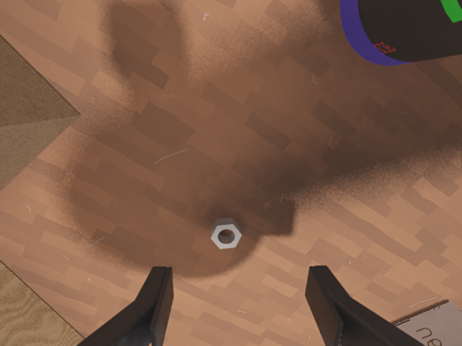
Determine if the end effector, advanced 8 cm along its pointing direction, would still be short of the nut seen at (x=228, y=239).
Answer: no
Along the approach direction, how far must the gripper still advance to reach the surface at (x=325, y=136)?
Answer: about 5 cm
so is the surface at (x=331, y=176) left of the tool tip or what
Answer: no
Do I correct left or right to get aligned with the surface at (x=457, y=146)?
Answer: right
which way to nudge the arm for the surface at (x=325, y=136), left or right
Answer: right
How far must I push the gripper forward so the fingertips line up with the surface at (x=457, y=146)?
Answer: about 5 cm
